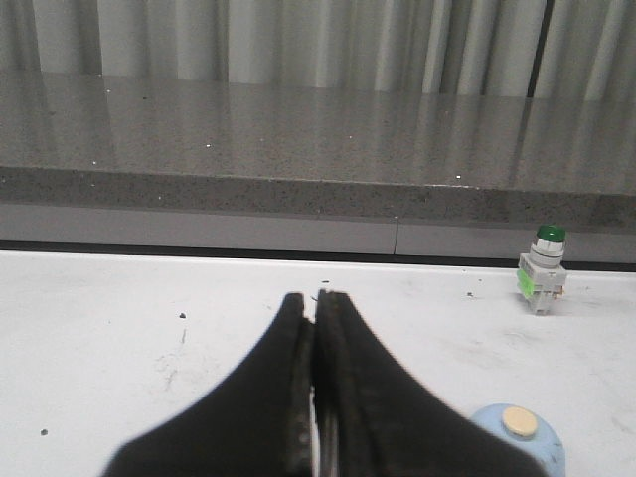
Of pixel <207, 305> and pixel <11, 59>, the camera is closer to pixel <207, 305>.
